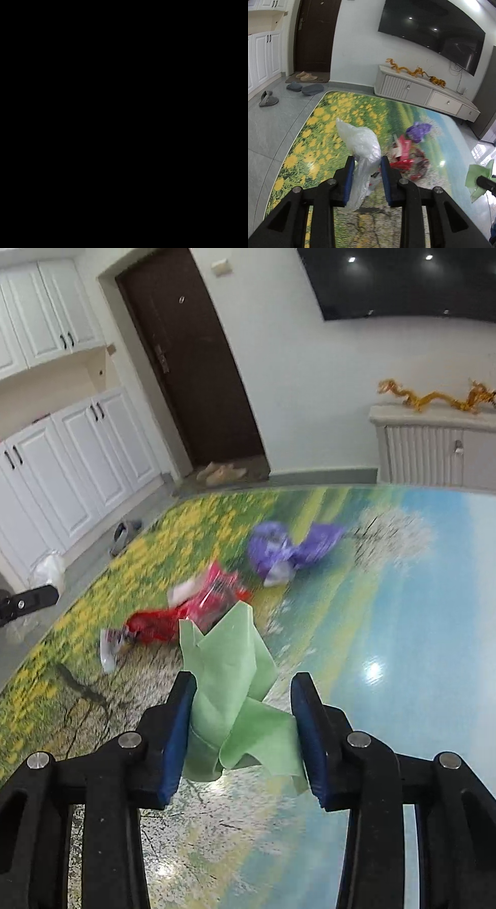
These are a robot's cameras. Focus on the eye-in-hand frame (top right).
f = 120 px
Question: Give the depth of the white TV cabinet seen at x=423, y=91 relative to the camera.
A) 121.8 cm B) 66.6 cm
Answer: A

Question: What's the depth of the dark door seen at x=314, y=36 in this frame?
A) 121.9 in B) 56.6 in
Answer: B

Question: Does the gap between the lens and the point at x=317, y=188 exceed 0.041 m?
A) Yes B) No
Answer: A

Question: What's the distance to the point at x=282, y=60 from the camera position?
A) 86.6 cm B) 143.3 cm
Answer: B

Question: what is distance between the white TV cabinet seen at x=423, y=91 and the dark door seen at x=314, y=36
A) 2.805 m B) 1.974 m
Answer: B

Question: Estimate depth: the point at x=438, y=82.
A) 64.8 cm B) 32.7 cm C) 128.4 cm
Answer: C

